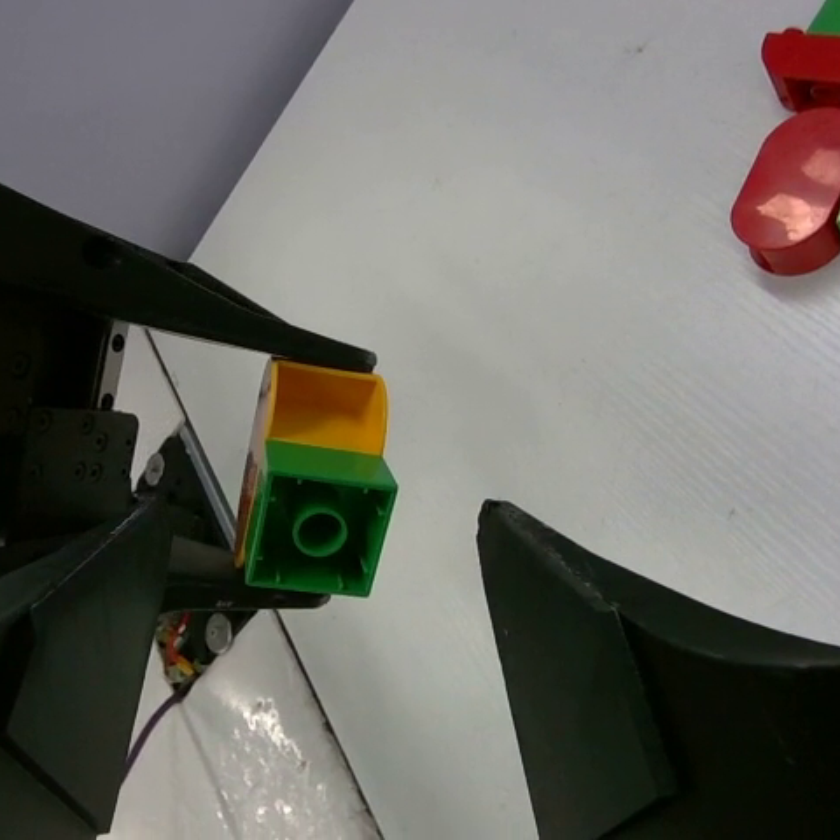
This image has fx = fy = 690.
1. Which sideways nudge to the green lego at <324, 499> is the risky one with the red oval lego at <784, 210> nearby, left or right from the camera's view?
right
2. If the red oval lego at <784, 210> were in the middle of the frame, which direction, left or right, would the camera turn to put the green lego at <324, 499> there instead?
left
